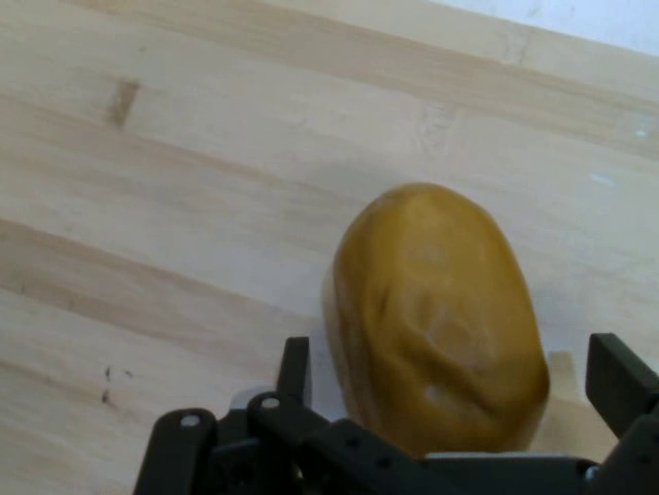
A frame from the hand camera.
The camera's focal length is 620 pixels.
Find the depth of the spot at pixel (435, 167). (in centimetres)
23.9 cm
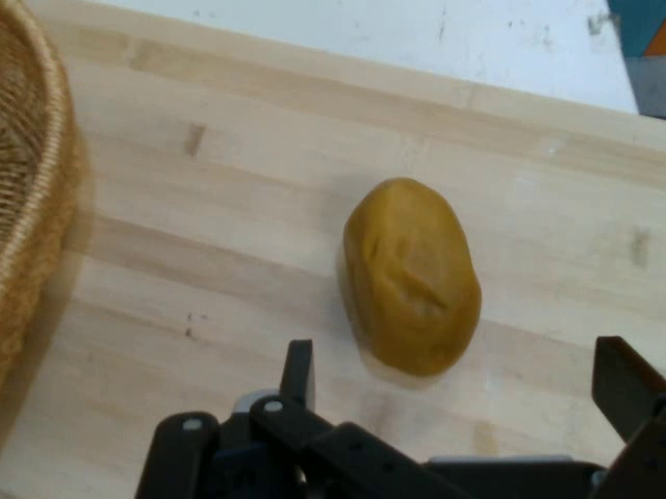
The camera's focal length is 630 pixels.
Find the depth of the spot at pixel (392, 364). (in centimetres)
28.8 cm
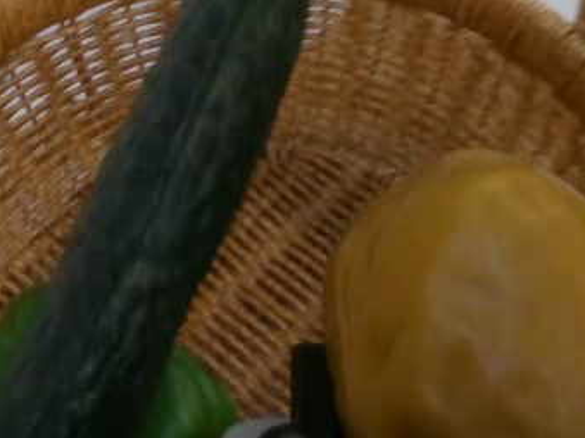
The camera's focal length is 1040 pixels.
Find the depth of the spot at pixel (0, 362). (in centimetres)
28.5 cm
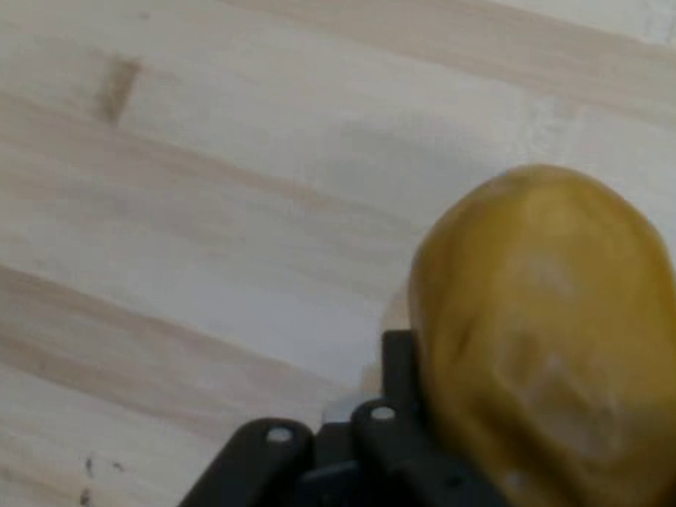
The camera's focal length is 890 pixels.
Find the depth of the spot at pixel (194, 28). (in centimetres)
26.9 cm
